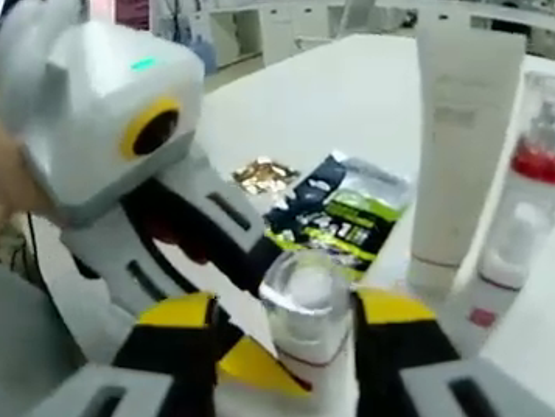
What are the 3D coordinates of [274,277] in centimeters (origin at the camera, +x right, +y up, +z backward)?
(-0.1, -2.5, -11.6)

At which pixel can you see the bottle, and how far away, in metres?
(307, 311), 0.105 metres

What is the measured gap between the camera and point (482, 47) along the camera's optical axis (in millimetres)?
122

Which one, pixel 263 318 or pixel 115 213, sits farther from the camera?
pixel 263 318

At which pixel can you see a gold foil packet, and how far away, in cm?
(263, 178), 38.1 cm

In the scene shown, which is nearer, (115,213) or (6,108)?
(6,108)

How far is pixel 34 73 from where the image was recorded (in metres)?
0.08

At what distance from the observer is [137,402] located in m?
0.06

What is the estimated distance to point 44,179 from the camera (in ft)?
0.32

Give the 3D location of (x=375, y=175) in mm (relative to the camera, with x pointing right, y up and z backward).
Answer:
(110, 35, -353)

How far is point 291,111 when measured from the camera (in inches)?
20.96

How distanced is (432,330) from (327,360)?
52 millimetres

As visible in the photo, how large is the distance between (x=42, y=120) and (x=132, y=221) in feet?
0.21

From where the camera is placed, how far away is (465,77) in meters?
0.14

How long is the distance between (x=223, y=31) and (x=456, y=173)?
12.443ft

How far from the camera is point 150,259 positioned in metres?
0.13

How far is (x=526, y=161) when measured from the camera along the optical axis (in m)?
0.13

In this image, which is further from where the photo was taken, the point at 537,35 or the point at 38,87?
the point at 537,35

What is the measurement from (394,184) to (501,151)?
18.8 centimetres
